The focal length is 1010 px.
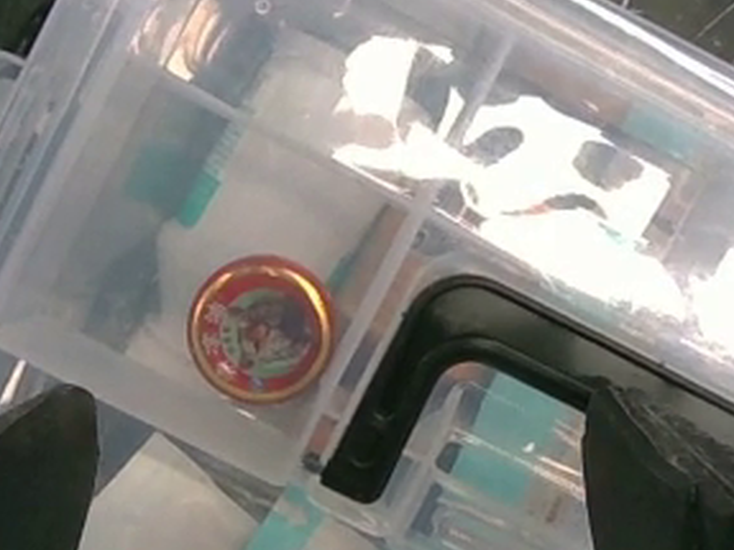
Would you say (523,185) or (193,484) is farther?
(193,484)

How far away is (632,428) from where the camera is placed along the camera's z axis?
12.1 centimetres

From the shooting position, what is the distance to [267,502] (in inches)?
6.96

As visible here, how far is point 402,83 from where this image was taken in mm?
153

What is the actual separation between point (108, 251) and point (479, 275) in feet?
0.191

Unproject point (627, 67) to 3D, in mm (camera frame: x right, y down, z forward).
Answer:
(40, -31, 152)

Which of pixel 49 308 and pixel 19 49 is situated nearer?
pixel 49 308

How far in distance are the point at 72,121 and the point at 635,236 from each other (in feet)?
0.287

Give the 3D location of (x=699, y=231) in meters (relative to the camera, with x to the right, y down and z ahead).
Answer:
(0.051, -0.007, 0.153)

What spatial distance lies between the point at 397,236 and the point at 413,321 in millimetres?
13

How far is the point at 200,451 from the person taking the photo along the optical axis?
175mm

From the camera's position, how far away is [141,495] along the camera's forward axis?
0.576ft

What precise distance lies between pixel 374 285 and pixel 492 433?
29 mm

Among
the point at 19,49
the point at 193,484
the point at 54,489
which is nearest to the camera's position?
the point at 54,489

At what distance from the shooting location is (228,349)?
16.5 centimetres

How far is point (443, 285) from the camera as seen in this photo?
5.97 inches

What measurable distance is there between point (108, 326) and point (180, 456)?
31 mm

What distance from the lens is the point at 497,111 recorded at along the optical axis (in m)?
0.153

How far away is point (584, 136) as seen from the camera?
0.153 m

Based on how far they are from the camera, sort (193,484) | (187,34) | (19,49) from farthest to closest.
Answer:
(19,49)
(193,484)
(187,34)

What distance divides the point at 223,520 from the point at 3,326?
0.164 ft

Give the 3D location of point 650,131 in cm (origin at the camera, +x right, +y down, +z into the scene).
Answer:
(4.3, -2.2, 15.2)

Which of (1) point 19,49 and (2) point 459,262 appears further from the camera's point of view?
(1) point 19,49
